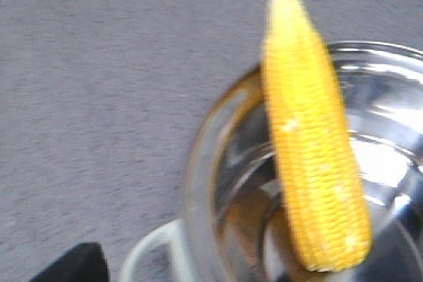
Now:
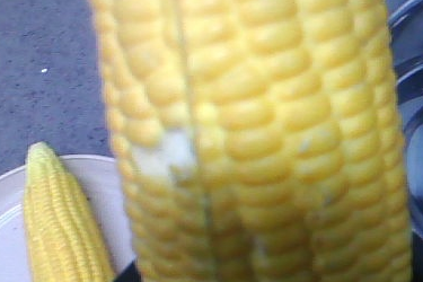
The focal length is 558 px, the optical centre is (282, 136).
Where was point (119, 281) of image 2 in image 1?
on the gripper
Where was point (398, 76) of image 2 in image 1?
[244, 177]
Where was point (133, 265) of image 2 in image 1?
on the gripper
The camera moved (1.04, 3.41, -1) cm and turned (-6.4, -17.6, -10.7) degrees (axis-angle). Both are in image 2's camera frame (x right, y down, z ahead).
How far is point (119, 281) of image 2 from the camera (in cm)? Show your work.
Same point in image 1: it moves with the camera, so can't triangulate
Depth: about 9.8 cm
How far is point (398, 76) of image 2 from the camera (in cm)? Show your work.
Same point in image 1: (244, 177)
Lens distortion: small
Without the rotation = (244, 177) rotated by (6.4, 17.6, 10.7) degrees = (416, 123)
Shift in y = 123 - 76 = 47 px
Pixels from centre = 123 - 136 = -13 px
Depth = (focal length * move down - pixels from centre * move ahead) / shift = (558 * 3.41 - (-13) * (-1)) / 47 = (1902.78 - 13) / 47 = 1889.78 / 47 = 40.2 cm
